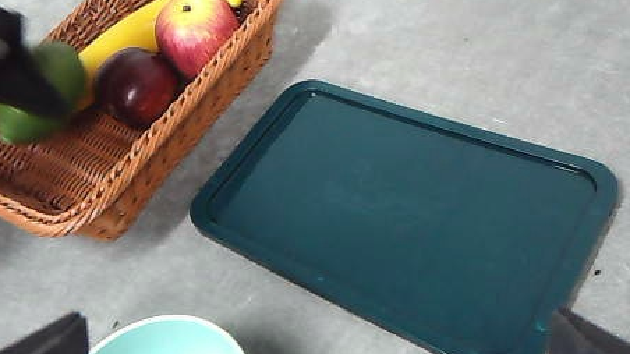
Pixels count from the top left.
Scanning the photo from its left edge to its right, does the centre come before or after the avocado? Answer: after
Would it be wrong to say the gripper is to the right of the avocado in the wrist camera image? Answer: no
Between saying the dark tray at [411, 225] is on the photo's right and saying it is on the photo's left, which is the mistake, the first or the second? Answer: the second
